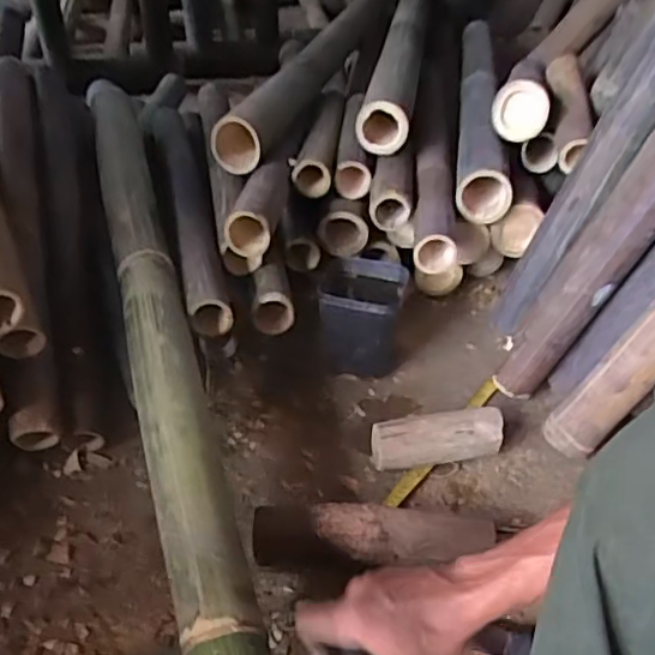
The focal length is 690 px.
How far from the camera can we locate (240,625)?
51.3cm

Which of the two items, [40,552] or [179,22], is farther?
[179,22]

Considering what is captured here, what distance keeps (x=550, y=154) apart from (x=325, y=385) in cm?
46.0

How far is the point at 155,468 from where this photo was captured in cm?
63.8

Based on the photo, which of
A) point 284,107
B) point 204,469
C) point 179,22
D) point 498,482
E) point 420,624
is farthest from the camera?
point 179,22

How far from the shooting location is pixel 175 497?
604 mm

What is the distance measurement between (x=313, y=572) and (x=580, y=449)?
0.356 m

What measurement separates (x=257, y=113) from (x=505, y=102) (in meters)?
0.334

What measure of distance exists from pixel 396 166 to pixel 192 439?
54.3 cm

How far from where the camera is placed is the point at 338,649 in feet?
1.604

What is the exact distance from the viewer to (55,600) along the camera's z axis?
0.667 metres

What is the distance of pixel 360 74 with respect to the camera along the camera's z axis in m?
1.839

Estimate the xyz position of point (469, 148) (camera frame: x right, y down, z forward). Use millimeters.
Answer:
(196, -234, 1031)

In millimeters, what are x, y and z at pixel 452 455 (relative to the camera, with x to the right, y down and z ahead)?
(148, 156, 809)

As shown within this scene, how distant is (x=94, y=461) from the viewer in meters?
0.819

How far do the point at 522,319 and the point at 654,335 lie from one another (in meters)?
0.231

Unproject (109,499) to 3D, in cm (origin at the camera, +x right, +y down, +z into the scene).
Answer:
(-25.3, 20.2, 77.5)

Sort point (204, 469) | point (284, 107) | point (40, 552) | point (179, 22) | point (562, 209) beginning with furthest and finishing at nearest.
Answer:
point (179, 22), point (284, 107), point (562, 209), point (40, 552), point (204, 469)

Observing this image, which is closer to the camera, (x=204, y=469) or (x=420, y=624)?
(x=420, y=624)

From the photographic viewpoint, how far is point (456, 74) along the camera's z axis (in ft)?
4.835

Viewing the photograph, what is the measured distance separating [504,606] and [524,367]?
1.450 ft

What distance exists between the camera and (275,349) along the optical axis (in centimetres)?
103.0

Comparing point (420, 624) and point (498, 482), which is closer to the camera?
point (420, 624)
